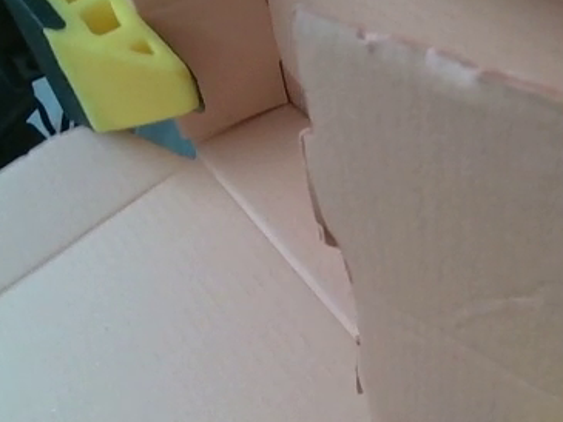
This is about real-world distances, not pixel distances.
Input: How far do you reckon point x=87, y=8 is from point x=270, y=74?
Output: 5.3 cm
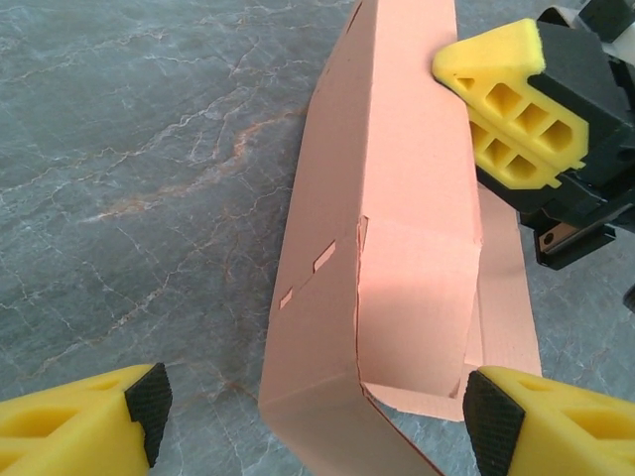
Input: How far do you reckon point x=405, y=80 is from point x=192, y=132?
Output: 14.0 cm
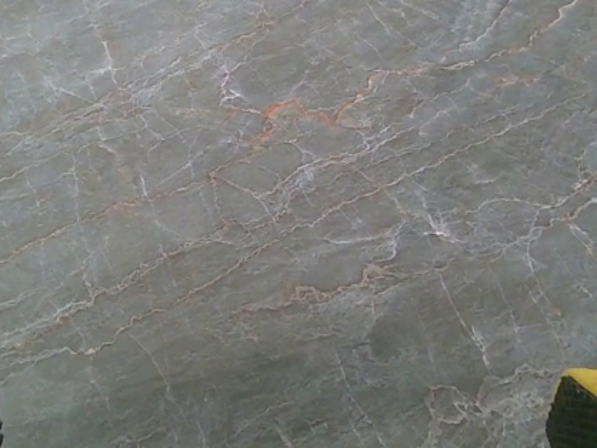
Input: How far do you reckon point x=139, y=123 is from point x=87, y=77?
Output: 4.1 cm
